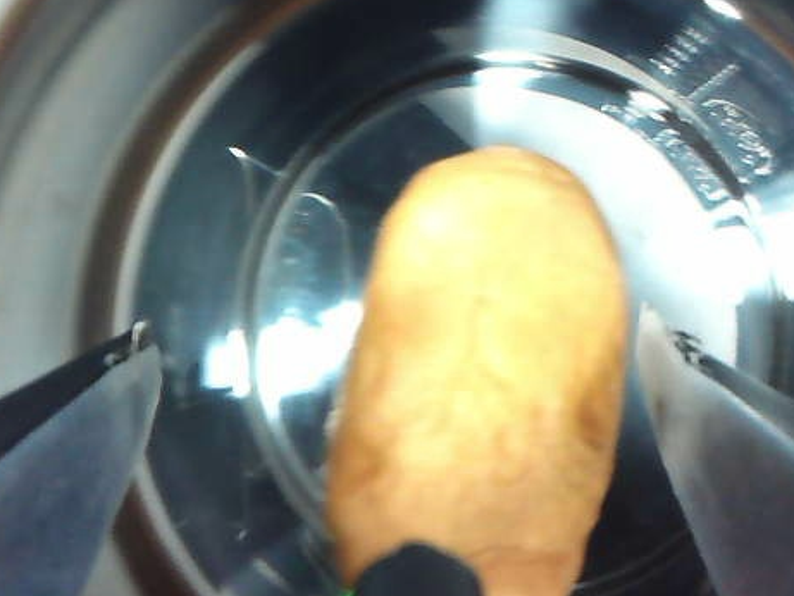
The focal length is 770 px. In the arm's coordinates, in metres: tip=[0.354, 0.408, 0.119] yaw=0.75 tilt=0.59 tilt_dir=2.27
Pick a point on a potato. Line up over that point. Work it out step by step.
Potato: at (477, 362)
Going straight down, the gripper lands at: (404, 345)
Gap right in the picture ≈ 0.012 m
Gap up in the picture ≈ -0.003 m
Picture right, in the arm's axes = (cos(yaw), sin(yaw)) = (cos(0.75), sin(0.75)) = (0.732, 0.682)
Picture up, in the arm's axes = (-sin(yaw), cos(yaw)) = (-0.682, 0.732)
Move = gap right × picture right + gap up × picture up = 0.012 × (0.732, 0.682) + (-0.003) × (-0.682, 0.732) = (0.011, 0.006) m
New position = tip + move = (0.354, 0.408) + (0.011, 0.006) = (0.365, 0.414) m
Length of the move = √(0.011² + 0.006²) = 0.013 m
Lined up before moving (within 0.02 m)? 0.013 < 0.02, so yes
